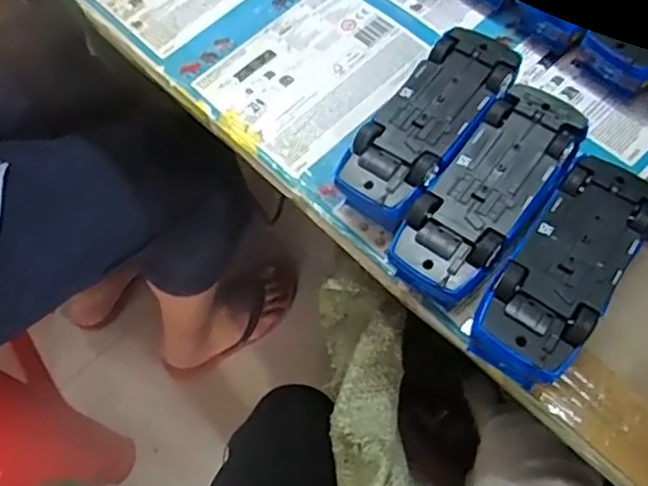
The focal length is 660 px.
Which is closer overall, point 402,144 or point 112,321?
point 402,144

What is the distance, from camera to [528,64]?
438 millimetres

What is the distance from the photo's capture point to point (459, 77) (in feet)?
1.263

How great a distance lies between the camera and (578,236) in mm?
339

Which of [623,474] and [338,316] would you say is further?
[338,316]

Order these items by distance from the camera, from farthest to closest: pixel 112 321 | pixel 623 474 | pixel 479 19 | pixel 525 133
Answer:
pixel 112 321 > pixel 479 19 > pixel 525 133 > pixel 623 474

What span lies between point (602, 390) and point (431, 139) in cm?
16.4

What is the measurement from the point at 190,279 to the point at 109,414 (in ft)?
1.395

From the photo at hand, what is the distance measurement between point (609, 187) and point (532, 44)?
0.458 feet

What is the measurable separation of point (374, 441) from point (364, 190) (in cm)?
17.3

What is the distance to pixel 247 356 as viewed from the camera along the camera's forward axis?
1104 mm

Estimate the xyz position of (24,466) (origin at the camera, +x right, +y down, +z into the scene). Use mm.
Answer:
(-406, 303, 889)

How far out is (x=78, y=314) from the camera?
1.117 m

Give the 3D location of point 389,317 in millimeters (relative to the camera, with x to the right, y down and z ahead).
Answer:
(44, 51, 448)

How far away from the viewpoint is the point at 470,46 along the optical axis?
39.1 cm

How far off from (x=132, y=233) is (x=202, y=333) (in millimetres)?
362

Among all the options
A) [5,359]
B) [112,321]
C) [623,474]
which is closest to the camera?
[623,474]

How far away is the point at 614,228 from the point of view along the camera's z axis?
0.341 metres

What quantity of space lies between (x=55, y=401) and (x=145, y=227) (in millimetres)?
372

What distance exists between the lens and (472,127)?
0.370 m

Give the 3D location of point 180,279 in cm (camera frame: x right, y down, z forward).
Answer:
(-17.2, 4.4, 78.5)

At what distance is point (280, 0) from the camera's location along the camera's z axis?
0.481 meters

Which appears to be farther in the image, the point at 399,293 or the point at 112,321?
the point at 112,321
